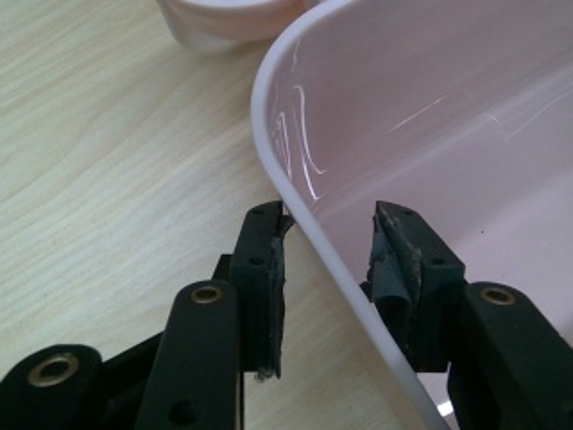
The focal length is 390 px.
Q: Estimate the distance between the camera and the point at (x=158, y=199). Use cm.
A: 20.4 centimeters
Q: Ranking the point at (x=337, y=348) and the point at (x=68, y=206) by distance from the camera, which comes out farther?
A: the point at (x=68, y=206)
Q: Please tell me the depth of the point at (x=228, y=226) as seen from the camera. Use cm.
A: 19.8 centimeters
Q: Depth to the point at (x=222, y=312), please. Use cm.
A: 6.8 centimeters
Q: How far does the camera sit from the point at (x=190, y=135) in cm?
A: 21.2 centimeters
Q: Calculate the distance from the point at (x=222, y=312) to the point at (x=228, y=226). Use cm.
A: 13.2 centimeters
Q: How far off is the point at (x=337, y=348) from the point at (x=158, y=199) in cm?
A: 11.7 centimeters
Q: distance from camera to the point at (x=83, y=314) in cm?
A: 19.1 centimeters
